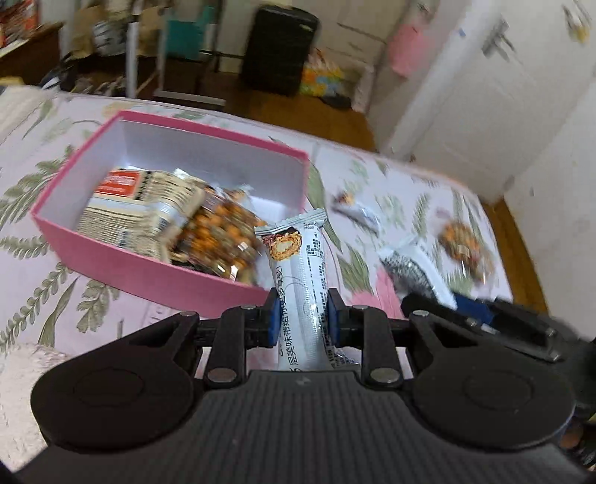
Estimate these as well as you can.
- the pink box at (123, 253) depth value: 0.200 metres
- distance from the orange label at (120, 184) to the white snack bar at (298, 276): 0.289 metres
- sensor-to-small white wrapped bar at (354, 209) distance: 0.432 metres
